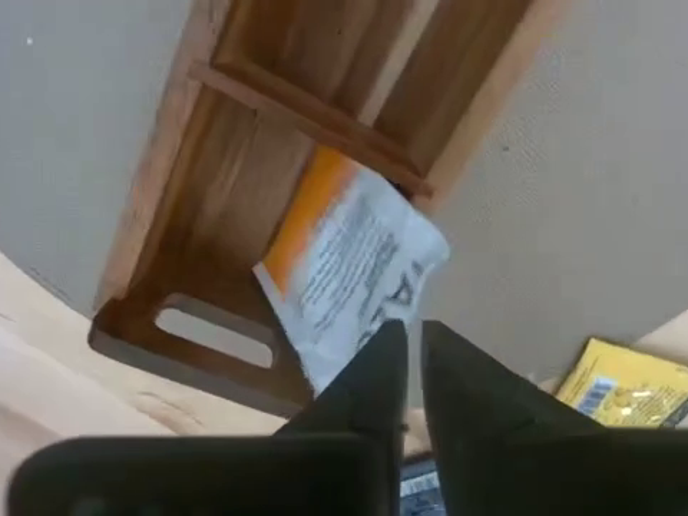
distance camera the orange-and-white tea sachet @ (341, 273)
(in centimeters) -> 14.3 cm
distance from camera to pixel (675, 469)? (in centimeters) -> 3.4 cm
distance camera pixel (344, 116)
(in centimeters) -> 14.2 cm
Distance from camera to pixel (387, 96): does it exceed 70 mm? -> yes
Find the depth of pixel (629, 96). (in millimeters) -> 167 mm
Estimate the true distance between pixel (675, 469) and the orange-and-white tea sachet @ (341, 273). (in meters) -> 0.113 m
